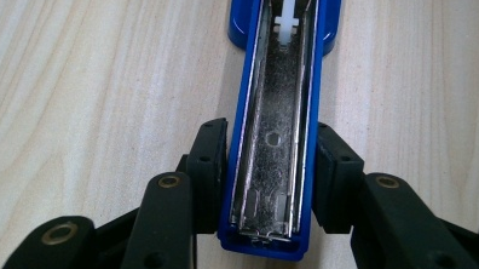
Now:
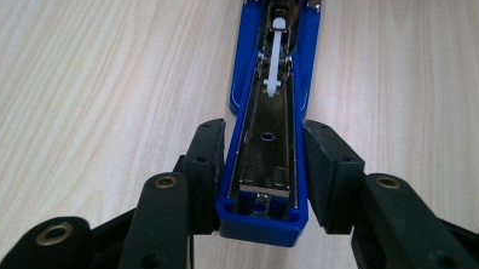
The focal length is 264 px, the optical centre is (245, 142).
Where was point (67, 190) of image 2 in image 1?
[14, 154]
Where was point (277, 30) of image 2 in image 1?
out of view
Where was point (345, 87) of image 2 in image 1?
[386, 8]
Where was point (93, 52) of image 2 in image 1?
out of view
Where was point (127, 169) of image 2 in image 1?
[95, 123]
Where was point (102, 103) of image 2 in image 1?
[54, 35]
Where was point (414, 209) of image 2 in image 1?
on the gripper
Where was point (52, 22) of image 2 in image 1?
out of view
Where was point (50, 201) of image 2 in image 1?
out of view
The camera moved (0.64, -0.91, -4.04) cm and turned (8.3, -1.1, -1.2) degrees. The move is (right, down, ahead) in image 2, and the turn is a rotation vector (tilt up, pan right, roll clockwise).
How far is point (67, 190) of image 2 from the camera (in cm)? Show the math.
Match in image 1: (14, 154)
Lens distortion: small
Corrected for the turn = (14, 154) rotated by (-8.3, 1.1, 1.2) degrees = (19, 187)
Parallax in x = 19 - 67 = -48 px
Pixels from centre = 19 - 245 = -226 px
Depth = (focal length · move right - pixels from centre · move ahead) / parallax = (264 · 0.64 - (-226) · (-4.04)) / (-48) = (168.96 - 913.04) / (-48) = -744.08 / (-48) = 15.5 cm
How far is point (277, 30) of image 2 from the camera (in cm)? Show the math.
Match in image 1: out of view, so can't triangulate
Depth ≈ 14.6 cm
